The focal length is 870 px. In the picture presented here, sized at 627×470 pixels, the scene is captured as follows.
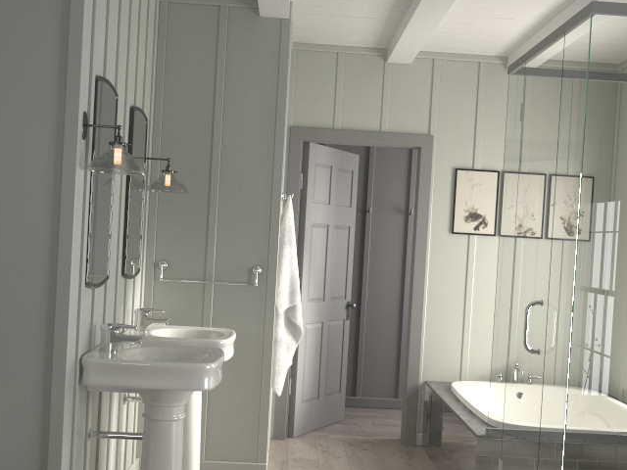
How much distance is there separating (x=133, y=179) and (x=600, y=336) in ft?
7.85

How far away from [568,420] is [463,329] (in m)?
2.88

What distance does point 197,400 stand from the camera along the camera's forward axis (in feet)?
14.6

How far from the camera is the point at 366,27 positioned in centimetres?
555

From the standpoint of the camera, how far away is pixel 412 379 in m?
6.07

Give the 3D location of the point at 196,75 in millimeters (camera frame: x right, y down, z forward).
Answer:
(-674, -919, 5041)

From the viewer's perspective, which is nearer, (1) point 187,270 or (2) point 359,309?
(1) point 187,270

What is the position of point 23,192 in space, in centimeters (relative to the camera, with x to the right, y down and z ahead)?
(-109, -16, 326)

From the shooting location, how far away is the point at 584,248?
3227mm

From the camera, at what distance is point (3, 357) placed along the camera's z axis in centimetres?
326

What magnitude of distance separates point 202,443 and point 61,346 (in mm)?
1966

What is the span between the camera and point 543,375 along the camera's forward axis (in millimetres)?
3535

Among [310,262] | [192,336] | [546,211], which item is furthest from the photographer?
[310,262]

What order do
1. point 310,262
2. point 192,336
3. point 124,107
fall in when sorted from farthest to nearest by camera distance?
point 310,262 → point 192,336 → point 124,107

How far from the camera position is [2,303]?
10.7 feet

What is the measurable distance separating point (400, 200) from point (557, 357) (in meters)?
4.13

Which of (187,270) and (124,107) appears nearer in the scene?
(124,107)

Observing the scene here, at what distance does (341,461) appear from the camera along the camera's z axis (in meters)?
5.53

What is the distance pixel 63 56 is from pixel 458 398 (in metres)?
3.34

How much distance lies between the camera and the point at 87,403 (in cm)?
366

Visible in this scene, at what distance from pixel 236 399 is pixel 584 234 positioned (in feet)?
8.28

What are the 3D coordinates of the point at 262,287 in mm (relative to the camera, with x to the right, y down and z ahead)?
(-300, 306, 5048)

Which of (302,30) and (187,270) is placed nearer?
(187,270)
